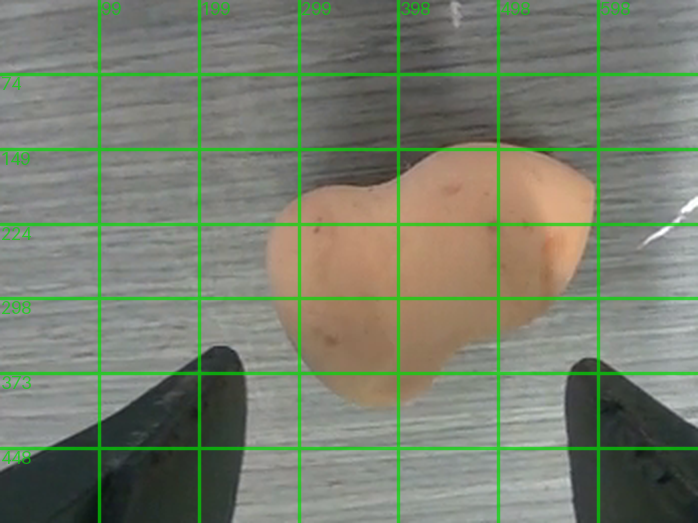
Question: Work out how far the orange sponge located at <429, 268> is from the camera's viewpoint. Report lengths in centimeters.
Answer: Looks like 13.3 cm.

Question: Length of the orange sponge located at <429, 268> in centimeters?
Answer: I make the orange sponge located at <429, 268> about 5.2 cm.

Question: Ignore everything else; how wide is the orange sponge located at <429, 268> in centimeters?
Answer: 3.0 cm or so.

